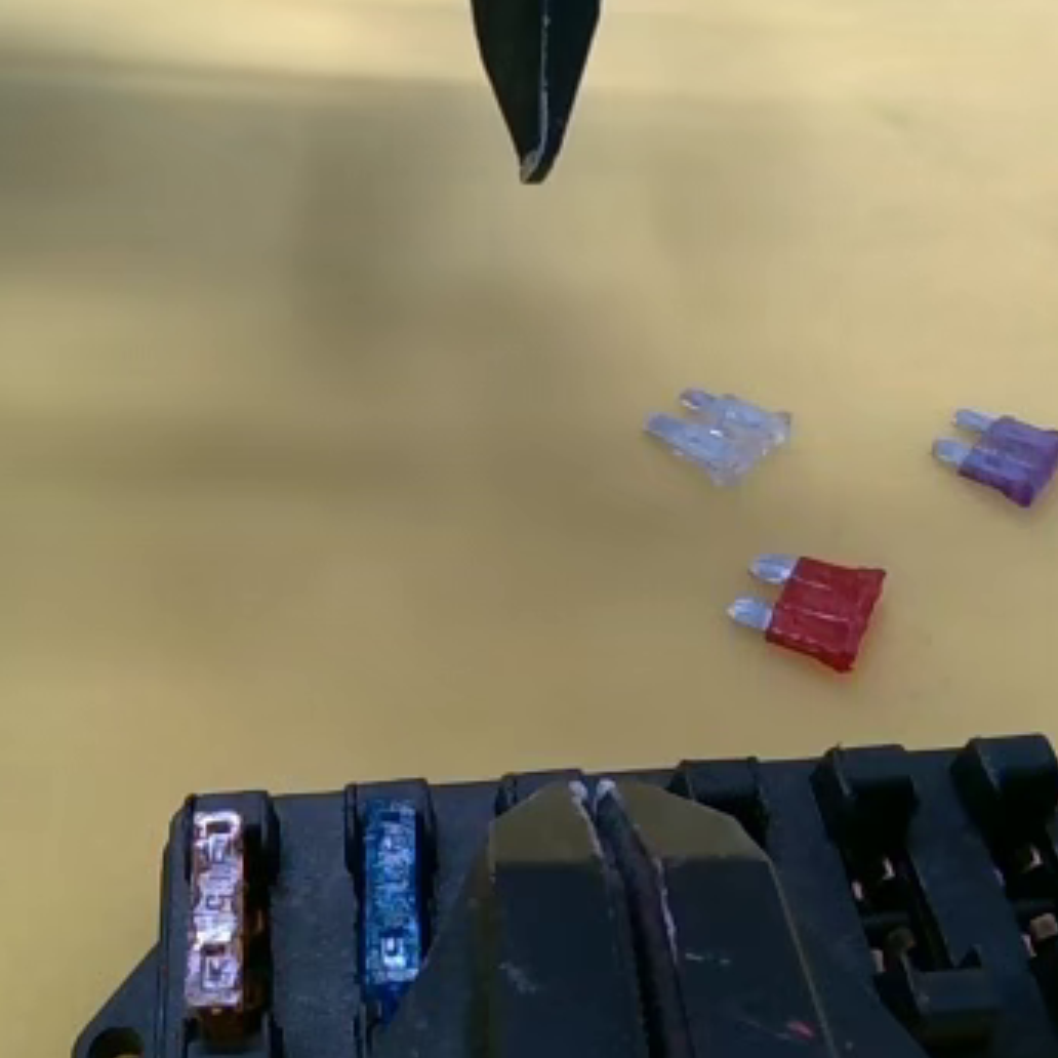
[request] How wide should I open the fingers to get around the pale grey fuse, in centimetres? A rough figure will do. Number only.
[reply] 2
[request] How far into the scene is the pale grey fuse, counting from the camera, in centimetres? A rough figure will do. Number only.
[reply] 18
